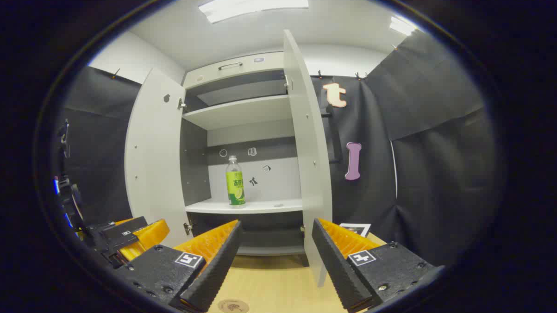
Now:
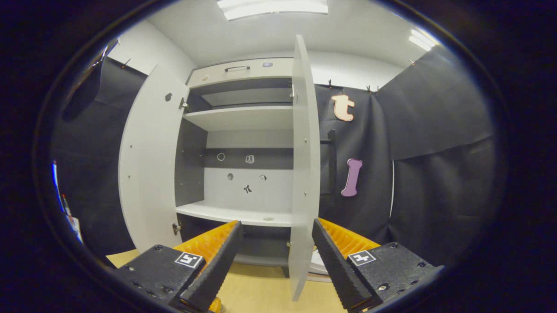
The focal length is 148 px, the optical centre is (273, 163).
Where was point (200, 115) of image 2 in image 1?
[199, 113]
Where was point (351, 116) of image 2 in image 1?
[344, 103]
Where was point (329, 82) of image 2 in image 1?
[319, 73]
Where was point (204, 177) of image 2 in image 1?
[209, 175]
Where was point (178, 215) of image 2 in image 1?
[188, 213]
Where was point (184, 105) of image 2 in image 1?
[182, 105]
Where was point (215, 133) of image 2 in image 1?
[214, 131]
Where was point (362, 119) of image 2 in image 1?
[355, 104]
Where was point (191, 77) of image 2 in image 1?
[185, 79]
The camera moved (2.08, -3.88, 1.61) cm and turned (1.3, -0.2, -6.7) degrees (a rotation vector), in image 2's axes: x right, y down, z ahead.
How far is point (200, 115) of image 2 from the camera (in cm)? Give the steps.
In image 1: (199, 113)
Lens distortion: too large to triangulate
Estimated depth ≈ 53.6 cm
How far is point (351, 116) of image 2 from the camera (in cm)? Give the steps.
In image 1: (344, 103)
Lens distortion: too large to triangulate
Estimated depth ≈ 94.0 cm
